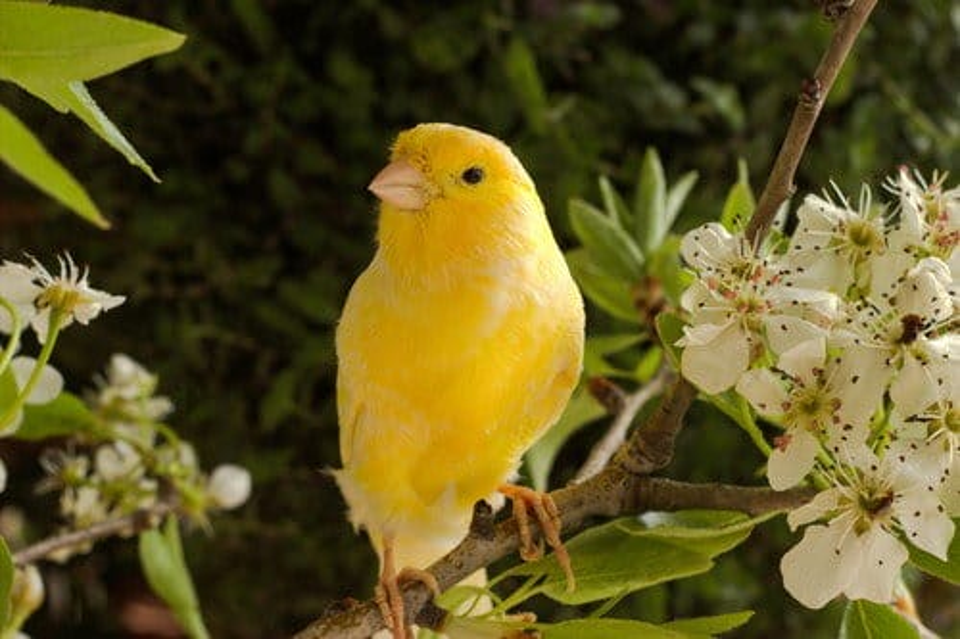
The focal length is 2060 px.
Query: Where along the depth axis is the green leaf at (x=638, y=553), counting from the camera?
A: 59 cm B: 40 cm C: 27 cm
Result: B: 40 cm
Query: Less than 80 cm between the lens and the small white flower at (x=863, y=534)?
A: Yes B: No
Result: A: Yes
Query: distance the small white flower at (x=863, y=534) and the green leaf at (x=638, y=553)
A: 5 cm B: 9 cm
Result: A: 5 cm
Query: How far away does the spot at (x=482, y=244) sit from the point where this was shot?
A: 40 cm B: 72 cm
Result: A: 40 cm
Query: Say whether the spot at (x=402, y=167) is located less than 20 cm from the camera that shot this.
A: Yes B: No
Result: B: No
